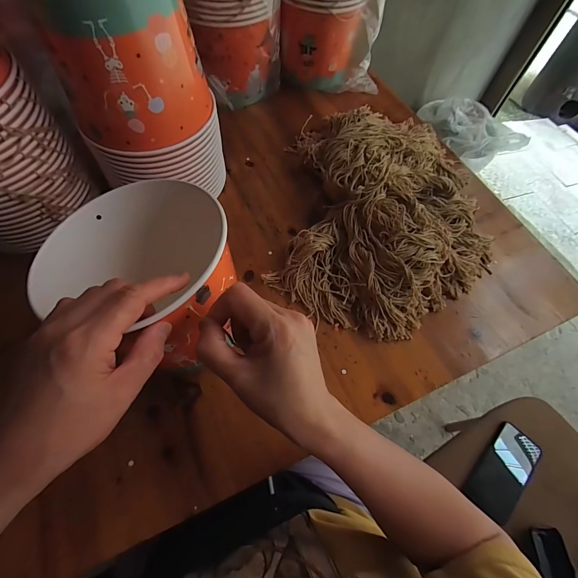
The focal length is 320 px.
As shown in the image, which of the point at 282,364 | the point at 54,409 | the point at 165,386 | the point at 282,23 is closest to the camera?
the point at 54,409

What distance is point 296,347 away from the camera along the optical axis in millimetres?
217

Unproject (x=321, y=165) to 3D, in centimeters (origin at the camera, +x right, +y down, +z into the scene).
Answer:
(4.6, -17.9, 45.6)

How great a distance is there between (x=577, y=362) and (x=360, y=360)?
1.15 meters

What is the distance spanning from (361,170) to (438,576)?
0.42m

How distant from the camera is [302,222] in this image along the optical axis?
459 millimetres

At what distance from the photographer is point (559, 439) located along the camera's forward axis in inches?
23.18

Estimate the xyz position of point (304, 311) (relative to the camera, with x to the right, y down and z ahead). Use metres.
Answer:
(0.020, 0.028, 0.400)

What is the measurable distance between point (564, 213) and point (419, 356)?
5.629 ft

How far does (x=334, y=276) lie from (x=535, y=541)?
57.1 cm

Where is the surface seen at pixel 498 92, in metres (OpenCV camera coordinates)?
(0.797, -0.747, 1.202)

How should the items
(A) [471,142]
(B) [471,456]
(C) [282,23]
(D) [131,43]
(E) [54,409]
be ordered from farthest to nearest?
(A) [471,142] → (B) [471,456] → (C) [282,23] → (D) [131,43] → (E) [54,409]

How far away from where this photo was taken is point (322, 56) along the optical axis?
55.0 cm

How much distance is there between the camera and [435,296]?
40.0 centimetres

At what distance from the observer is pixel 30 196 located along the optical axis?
351 millimetres

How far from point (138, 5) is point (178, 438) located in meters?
0.40

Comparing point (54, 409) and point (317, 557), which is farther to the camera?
point (317, 557)

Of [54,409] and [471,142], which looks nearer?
[54,409]

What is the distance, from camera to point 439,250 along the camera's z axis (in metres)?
0.38

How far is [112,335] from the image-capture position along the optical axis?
185mm

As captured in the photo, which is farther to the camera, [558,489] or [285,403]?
[558,489]

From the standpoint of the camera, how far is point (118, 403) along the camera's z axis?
0.620 feet

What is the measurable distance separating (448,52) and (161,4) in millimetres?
1102
